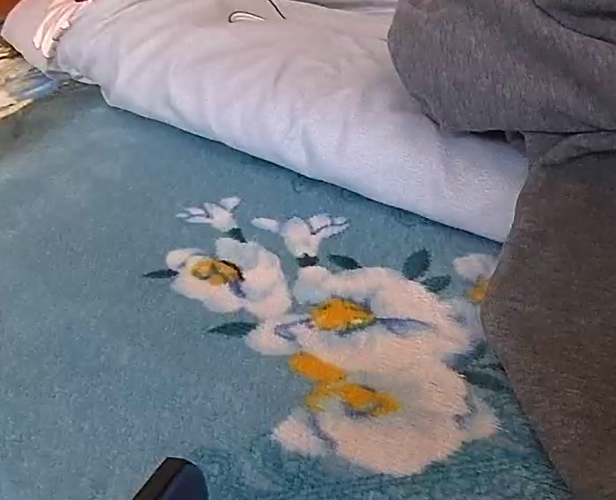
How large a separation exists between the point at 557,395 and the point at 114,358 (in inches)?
6.76

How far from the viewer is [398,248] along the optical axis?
0.859ft

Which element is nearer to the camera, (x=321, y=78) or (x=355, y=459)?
(x=355, y=459)

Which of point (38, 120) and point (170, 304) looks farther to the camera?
point (38, 120)

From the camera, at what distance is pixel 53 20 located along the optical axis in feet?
1.44

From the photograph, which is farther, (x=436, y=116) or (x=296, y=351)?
(x=436, y=116)

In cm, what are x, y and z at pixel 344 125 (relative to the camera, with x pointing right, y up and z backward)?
(1.8, 6.8, -28.7)

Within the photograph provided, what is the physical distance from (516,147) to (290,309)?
134 millimetres

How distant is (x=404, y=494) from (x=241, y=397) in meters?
0.07

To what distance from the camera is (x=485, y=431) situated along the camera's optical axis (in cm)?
17.5

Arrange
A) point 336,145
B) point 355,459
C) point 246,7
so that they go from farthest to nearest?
point 246,7, point 336,145, point 355,459

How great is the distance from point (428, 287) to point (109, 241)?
165 mm

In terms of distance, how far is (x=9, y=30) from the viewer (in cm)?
53.2

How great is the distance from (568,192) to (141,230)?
8.27 inches

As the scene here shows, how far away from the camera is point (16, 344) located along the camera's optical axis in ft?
0.70

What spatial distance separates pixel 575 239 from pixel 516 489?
10.4 cm

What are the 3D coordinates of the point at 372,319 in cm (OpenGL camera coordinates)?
(2.7, -2.9, -22.4)

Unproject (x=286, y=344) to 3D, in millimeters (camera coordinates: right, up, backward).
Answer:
(-9, -37, -213)

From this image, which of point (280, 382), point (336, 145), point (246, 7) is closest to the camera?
point (280, 382)

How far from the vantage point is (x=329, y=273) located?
0.25 m

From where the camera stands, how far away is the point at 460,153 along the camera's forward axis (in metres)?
0.26

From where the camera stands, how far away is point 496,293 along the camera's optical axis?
0.21m

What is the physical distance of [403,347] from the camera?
0.21 m
